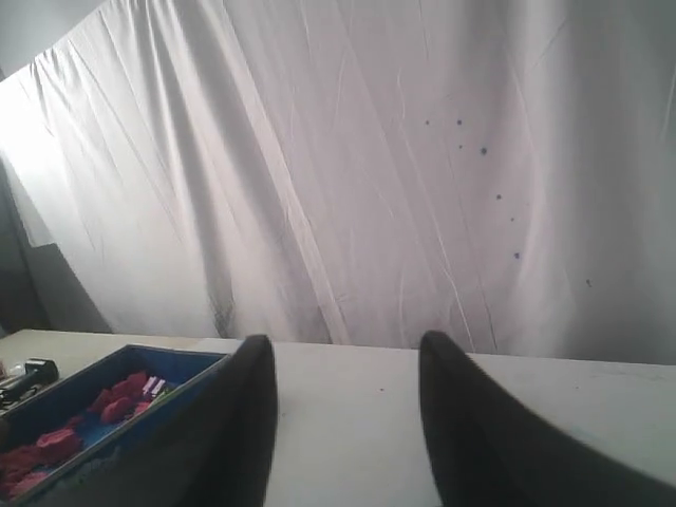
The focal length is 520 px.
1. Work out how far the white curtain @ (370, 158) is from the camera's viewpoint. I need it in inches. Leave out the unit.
40.1
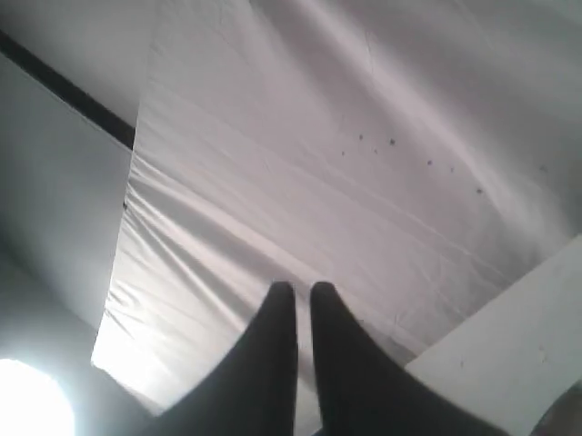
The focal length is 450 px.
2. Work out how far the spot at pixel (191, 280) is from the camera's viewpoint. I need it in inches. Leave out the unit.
57.8
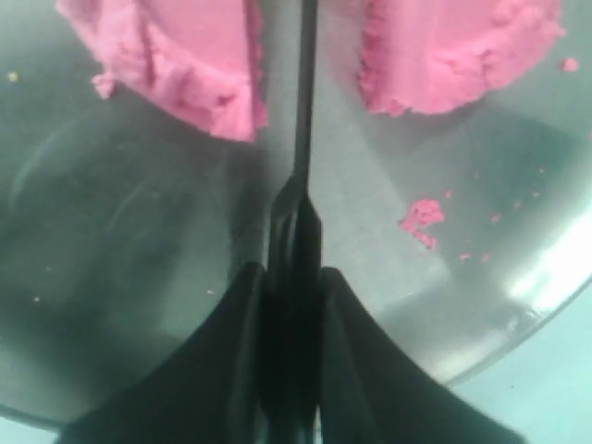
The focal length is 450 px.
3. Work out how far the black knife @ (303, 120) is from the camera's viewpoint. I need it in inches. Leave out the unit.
4.7
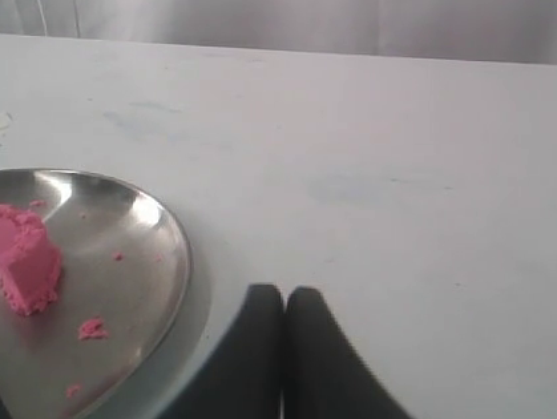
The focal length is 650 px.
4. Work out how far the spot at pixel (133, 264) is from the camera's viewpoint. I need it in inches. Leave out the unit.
15.6
